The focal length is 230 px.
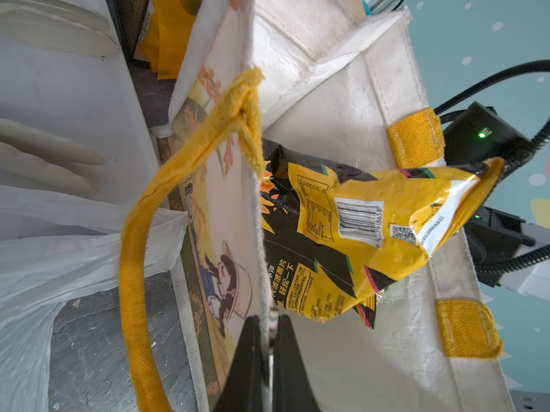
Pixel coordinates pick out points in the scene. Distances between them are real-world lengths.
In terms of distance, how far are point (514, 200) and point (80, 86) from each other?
2.463 feet

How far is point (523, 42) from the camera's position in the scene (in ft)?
1.489

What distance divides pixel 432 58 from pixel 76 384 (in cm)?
79.8

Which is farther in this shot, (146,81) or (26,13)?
(146,81)

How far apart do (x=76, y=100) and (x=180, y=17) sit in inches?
5.10

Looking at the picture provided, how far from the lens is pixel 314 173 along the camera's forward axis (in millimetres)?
164

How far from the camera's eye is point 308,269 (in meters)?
0.174

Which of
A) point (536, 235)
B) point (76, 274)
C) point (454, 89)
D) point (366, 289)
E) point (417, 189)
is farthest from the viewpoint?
point (454, 89)

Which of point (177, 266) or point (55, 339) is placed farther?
point (177, 266)

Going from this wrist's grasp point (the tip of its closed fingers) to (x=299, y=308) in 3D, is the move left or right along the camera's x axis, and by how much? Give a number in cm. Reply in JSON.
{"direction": "right", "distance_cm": 2.2}

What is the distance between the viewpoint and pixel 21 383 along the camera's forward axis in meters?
0.165

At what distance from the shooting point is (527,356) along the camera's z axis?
528mm

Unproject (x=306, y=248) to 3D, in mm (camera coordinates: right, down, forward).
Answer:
(24, 30, 177)

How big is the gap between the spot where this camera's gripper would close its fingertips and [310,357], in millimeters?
135

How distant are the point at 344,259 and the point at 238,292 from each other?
0.080 meters

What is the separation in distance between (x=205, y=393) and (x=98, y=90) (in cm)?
31.5

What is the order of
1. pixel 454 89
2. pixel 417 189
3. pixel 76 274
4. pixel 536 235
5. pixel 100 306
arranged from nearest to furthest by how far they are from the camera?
1. pixel 417 189
2. pixel 76 274
3. pixel 100 306
4. pixel 536 235
5. pixel 454 89

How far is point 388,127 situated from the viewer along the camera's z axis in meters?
0.176

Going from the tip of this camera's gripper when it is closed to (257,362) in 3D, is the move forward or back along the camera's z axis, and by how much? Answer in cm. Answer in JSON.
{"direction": "back", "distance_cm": 2.2}

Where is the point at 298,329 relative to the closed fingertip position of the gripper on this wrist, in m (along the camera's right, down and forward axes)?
(0.024, 0.051, 0.106)

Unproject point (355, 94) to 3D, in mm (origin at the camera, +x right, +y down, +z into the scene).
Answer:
(62, -81, 178)

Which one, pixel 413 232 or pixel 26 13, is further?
pixel 26 13

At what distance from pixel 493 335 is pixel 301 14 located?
8.96 inches

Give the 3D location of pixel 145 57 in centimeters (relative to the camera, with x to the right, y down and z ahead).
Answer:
(-15.0, -16.0, 25.6)

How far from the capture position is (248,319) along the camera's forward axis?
0.292 feet

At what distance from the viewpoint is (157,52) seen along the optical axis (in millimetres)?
236

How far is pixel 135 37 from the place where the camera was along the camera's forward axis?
23.4cm
